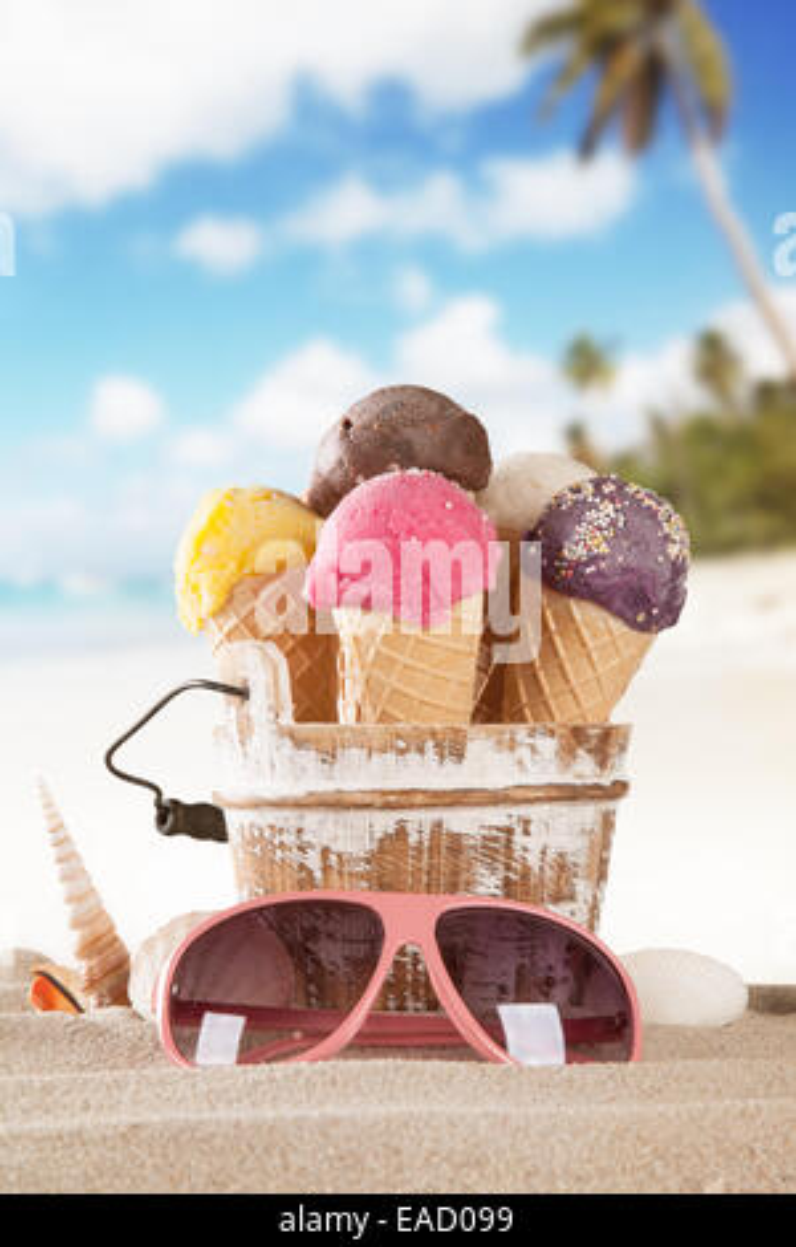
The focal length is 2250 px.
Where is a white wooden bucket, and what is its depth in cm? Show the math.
Pixel: (423, 815)
Opposite edges: (216, 799), (614, 821)
Apparent size = √((614 - 216)² + (821 - 799)²) = 399 px
True size ≈ 12.6 cm
Depth = focal length × true size / apparent size = 2250 × 12.6 / 399 = 71.1 cm
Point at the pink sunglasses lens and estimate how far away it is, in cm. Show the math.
Pixel: (271, 980)
Opposite edges: (171, 1033), (380, 924)
Apparent size = √((380 - 171)² + (1033 - 924)²) = 236 px
True size ≈ 7.3 cm
Depth = focal length × true size / apparent size = 2250 × 7.3 / 236 = 69.6 cm
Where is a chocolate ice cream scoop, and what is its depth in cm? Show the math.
Pixel: (399, 444)
Opposite edges: (317, 460), (484, 428)
Apparent size = √((484 - 317)² + (460 - 428)²) = 170 px
True size ≈ 5.8 cm
Depth = focal length × true size / apparent size = 2250 × 5.8 / 170 = 76.8 cm
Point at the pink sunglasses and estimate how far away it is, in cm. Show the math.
Pixel: (348, 967)
Opposite edges: (163, 977), (630, 983)
Apparent size = √((630 - 163)² + (983 - 977)²) = 467 px
True size ≈ 14.3 cm
Depth = focal length × true size / apparent size = 2250 × 14.3 / 467 = 68.9 cm
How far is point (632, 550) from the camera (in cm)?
74.7
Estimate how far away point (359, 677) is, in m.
0.728
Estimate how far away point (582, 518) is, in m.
0.741
